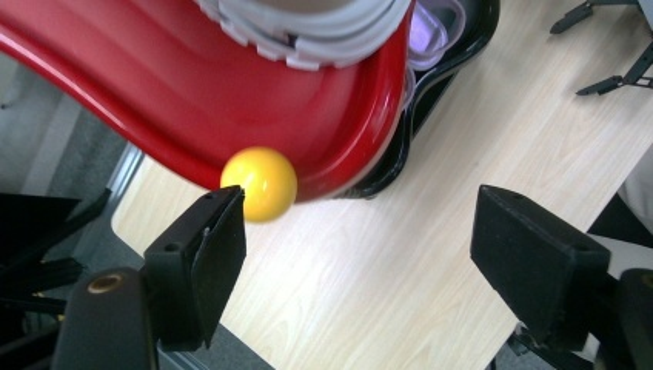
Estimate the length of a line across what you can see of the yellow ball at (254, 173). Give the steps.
Actual span ~ 3.1 cm
Edge pixels: (238, 151), (283, 213)
Span in pixels = sqrt((283 - 238)**2 + (213 - 151)**2) = 77 px
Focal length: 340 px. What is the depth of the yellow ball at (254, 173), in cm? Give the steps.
Depth = focal length * actual span / span in pixels = 340 * 3.1 / 77 = 13.7 cm
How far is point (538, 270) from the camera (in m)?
0.074
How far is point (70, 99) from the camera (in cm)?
143.9
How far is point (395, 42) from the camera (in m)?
0.151
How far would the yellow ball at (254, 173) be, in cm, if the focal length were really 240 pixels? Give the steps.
Depth = focal length * actual span / span in pixels = 240 * 3.1 / 77 = 9.7 cm
